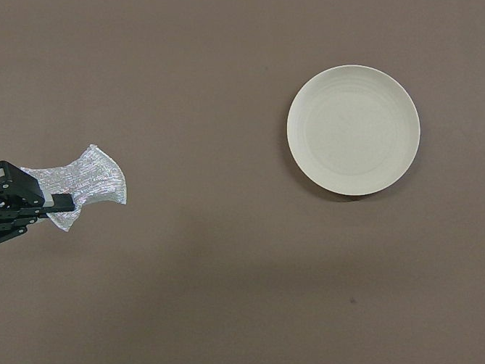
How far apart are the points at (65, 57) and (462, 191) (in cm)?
72.1
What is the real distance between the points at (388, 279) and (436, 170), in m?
0.20
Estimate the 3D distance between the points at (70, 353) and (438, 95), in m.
0.75
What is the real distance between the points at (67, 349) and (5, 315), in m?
0.12
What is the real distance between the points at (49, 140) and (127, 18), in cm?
25.1
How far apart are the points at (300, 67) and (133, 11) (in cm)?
31.0
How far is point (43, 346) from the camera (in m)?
0.81
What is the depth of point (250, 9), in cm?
89.0
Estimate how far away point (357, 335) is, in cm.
82.9
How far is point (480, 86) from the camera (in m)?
0.88
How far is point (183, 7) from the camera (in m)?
0.89
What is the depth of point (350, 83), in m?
0.87
